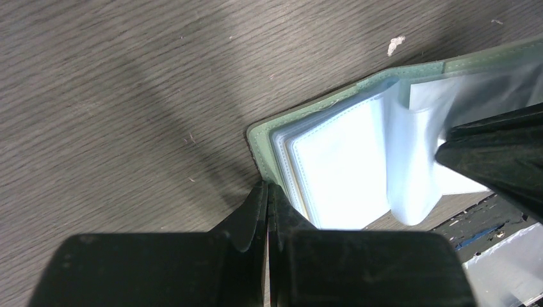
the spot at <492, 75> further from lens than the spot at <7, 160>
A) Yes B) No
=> A
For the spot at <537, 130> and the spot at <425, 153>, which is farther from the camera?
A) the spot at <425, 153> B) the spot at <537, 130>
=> A
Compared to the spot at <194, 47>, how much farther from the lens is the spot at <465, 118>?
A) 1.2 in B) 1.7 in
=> B
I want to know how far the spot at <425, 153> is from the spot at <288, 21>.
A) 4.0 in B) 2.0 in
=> A
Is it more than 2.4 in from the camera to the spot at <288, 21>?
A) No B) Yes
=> B
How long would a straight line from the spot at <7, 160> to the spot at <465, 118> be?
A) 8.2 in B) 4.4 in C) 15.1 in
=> A
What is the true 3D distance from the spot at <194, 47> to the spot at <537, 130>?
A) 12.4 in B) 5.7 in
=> B
